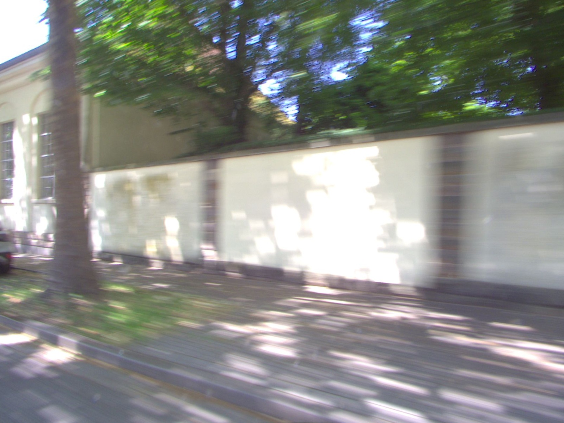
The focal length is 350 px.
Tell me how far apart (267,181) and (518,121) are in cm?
467

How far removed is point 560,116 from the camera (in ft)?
15.0

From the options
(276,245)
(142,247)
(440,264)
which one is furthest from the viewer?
(142,247)

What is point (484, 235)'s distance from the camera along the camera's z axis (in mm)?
5134

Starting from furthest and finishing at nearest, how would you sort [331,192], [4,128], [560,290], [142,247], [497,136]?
[4,128]
[142,247]
[331,192]
[497,136]
[560,290]

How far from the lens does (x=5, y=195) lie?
16.4 m

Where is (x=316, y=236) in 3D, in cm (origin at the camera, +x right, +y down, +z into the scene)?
(69, 49, 686)

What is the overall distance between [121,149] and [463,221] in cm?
1213

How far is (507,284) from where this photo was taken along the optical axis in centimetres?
491

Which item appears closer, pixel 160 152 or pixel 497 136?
pixel 497 136

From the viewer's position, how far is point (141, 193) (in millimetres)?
10247

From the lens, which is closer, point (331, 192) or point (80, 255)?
point (80, 255)

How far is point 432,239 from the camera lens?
5541 millimetres

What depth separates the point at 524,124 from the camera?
15.8 feet

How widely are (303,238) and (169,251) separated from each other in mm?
4351

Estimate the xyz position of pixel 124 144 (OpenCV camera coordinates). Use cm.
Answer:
(-590, -242, 1337)

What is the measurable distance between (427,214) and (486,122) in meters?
1.59

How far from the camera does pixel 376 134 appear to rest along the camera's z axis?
609 cm

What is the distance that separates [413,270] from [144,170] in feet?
25.8

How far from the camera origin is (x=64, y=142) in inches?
219

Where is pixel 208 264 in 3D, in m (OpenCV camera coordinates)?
(-1.78, 1.24, 8.52)

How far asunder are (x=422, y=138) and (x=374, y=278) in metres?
2.46
